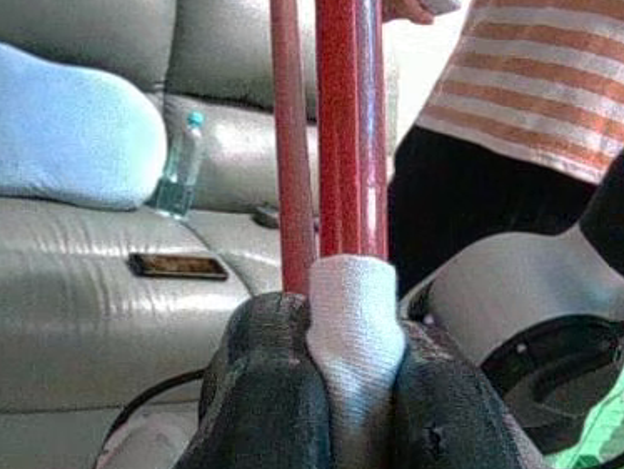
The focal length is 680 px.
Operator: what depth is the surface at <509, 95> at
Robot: In this image, the depth of the surface at <509, 95> is roughly 88.9 cm.
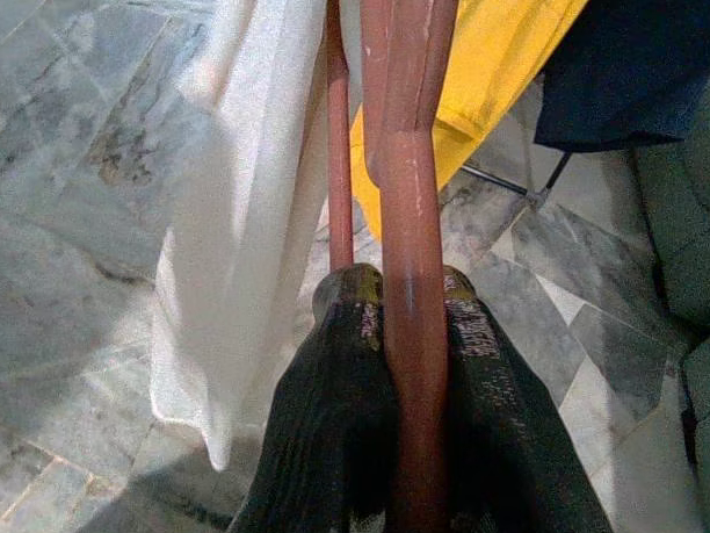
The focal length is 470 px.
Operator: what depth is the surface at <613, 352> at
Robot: In this image, the depth of the surface at <613, 352> is roughly 101.6 cm.
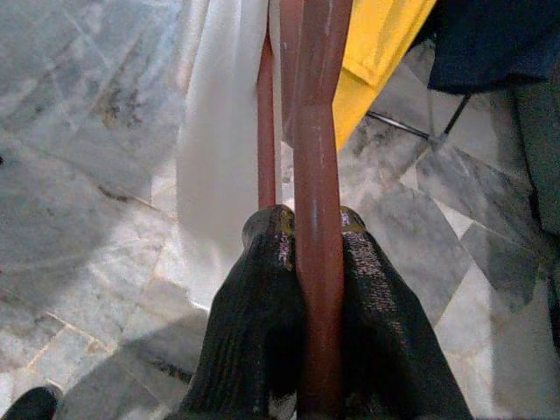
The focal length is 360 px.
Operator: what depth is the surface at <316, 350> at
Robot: In this image, the depth of the surface at <316, 350> is roughly 6.1 cm.
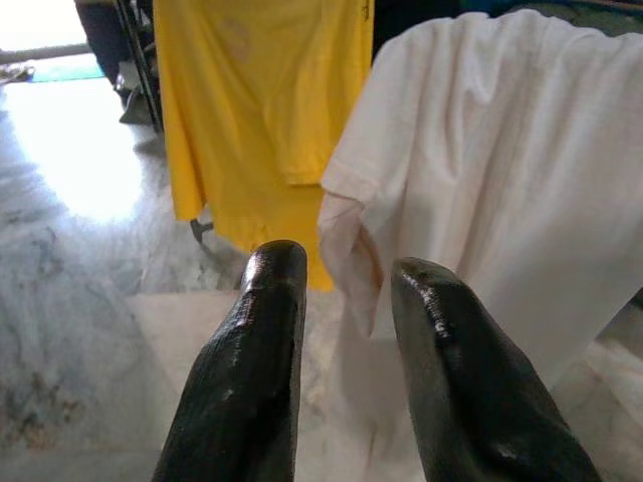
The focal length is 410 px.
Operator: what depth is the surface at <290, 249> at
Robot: In this image, the depth of the surface at <290, 249> is roughly 9.4 cm.
